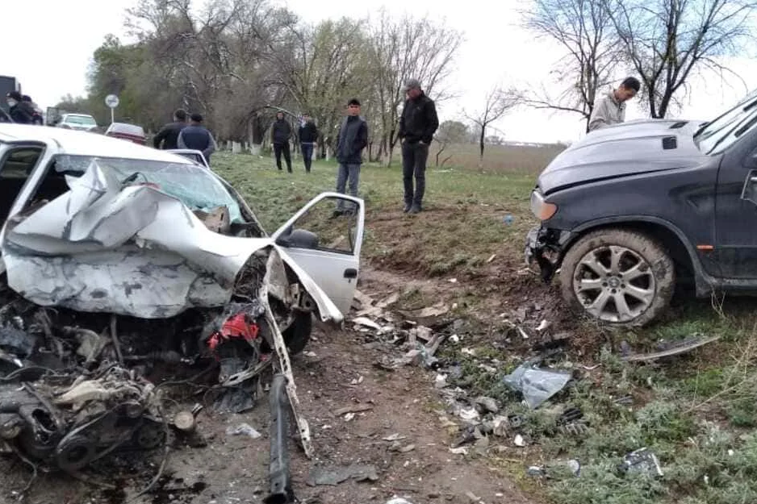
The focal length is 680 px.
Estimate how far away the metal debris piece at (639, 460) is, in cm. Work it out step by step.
Opposite edges: (620, 466), (663, 473)
Physical span ~ 25.7 cm
Apparent span = sqrt((663 - 620)**2 + (473 - 466)**2) = 44 px
Depth = focal length * physical span / apparent span = 680 * 25.7 / 44 = 397.2 cm
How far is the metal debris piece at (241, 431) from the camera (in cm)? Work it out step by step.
Opposite edges: (226, 429), (261, 434)
Physical span ~ 22.6 cm
Apparent span = sqrt((261 - 226)**2 + (434 - 429)**2) = 35 px
Depth = focal length * physical span / apparent span = 680 * 22.6 / 35 = 439.1 cm
